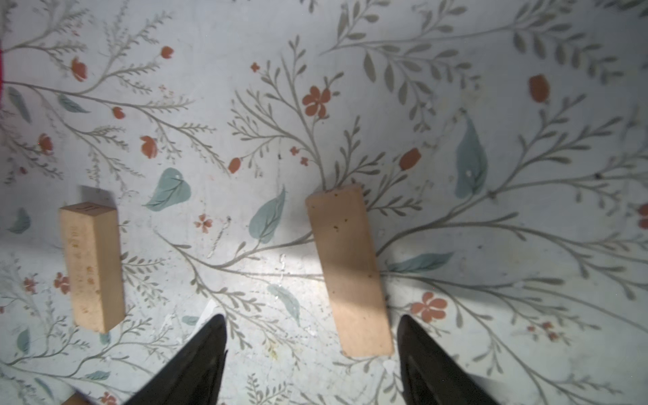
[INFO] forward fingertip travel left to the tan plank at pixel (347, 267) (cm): 1.7
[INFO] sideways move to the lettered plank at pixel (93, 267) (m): left 0.129
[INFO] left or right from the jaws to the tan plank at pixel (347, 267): right
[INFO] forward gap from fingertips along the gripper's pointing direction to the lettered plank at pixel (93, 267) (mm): 43
